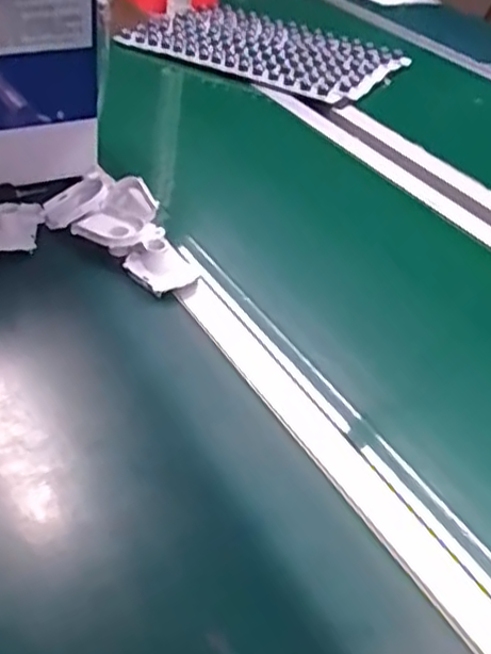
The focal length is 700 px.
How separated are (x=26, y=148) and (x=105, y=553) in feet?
1.733

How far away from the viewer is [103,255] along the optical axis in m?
0.806

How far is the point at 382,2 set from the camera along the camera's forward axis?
5.640 feet

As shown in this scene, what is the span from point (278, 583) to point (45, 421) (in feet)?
0.823

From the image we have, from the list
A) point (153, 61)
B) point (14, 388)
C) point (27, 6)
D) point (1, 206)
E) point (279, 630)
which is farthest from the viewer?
point (153, 61)

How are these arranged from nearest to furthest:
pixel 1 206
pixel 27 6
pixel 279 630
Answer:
pixel 279 630, pixel 27 6, pixel 1 206

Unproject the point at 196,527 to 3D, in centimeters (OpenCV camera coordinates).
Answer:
(-3.8, 15.8, 53.1)

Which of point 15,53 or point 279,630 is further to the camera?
point 15,53

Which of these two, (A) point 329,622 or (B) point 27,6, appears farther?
(B) point 27,6

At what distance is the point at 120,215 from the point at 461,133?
2.496 feet

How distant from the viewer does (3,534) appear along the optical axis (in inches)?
20.28

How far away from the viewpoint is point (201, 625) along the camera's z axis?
0.473 meters

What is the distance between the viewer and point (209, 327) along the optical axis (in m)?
0.770

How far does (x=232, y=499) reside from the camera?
560 millimetres

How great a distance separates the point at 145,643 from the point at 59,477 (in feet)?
0.526

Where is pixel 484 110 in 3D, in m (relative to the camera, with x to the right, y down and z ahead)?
(0.413, -0.373, 1.347)

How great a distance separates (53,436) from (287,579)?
23.5 cm

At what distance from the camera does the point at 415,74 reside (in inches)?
55.22

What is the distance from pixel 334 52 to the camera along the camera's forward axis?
1.390m

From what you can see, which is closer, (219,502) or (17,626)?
(17,626)

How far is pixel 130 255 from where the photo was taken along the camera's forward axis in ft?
2.635

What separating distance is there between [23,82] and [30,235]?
0.570 feet

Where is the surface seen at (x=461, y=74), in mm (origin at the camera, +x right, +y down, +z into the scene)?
(377, -441, 1364)
